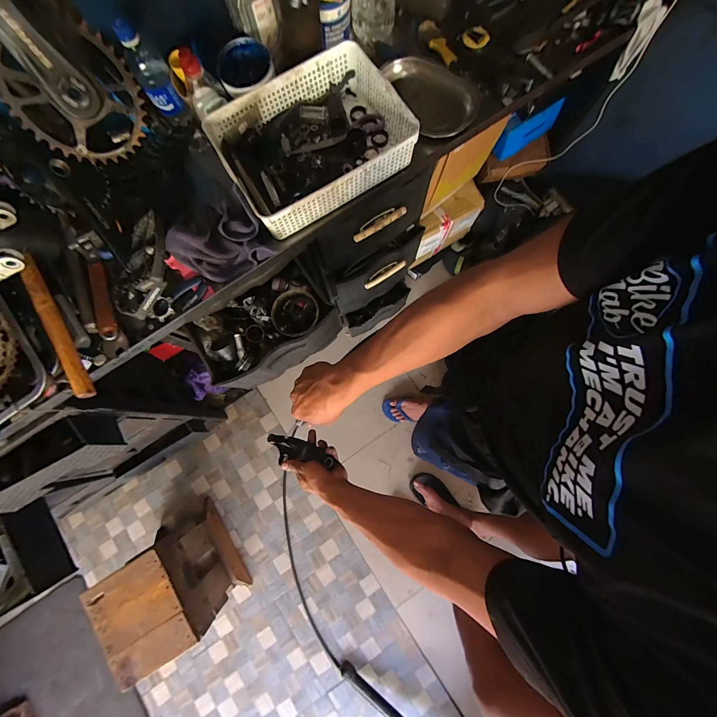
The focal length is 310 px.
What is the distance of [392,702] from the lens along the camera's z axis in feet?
3.884

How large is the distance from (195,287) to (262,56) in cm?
46.6

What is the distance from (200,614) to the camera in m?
0.976

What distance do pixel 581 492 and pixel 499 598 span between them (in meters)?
0.128

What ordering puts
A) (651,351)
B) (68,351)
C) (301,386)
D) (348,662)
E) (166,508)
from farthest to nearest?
(166,508)
(348,662)
(68,351)
(301,386)
(651,351)

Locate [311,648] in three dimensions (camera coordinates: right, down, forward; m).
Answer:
(-0.187, 1.160, 1.248)

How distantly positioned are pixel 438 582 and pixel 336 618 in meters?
1.239

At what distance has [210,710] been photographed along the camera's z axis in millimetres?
1232

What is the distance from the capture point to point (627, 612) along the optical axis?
18.1 centimetres

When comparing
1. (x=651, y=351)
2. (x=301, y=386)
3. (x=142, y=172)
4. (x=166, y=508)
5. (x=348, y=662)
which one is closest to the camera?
(x=651, y=351)

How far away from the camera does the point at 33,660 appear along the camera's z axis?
4.120 ft

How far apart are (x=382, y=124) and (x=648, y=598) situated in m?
0.770

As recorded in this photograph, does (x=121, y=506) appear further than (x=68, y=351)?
Yes

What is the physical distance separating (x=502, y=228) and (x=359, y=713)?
6.526ft

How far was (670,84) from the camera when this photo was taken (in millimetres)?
749

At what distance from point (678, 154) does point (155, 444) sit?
74.43 inches

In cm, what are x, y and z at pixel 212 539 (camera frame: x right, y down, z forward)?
(-59.4, 73.6, 126.8)

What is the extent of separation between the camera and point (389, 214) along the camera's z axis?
730mm

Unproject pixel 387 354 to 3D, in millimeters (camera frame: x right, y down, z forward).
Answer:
(37, -5, 395)

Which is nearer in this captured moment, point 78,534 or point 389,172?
point 389,172

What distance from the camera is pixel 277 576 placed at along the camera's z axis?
129.3cm

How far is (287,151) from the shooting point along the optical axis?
0.627 meters

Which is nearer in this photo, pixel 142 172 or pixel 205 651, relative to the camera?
pixel 142 172
